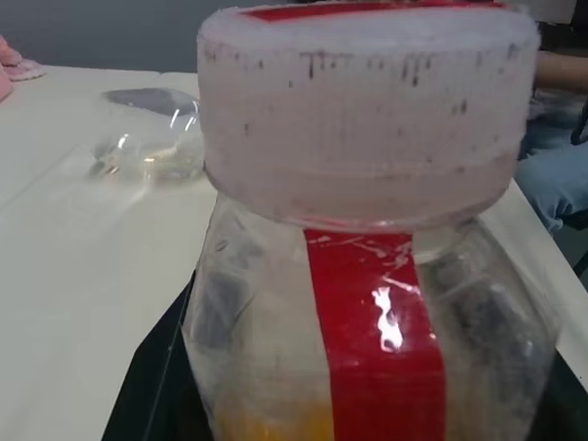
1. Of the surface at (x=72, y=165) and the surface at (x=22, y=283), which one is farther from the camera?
surface at (x=72, y=165)
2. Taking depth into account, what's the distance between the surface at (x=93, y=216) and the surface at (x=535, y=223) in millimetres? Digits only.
335
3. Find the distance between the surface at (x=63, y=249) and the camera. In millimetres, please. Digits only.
293
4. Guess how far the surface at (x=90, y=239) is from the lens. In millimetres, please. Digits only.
302
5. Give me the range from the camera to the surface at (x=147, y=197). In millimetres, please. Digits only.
349
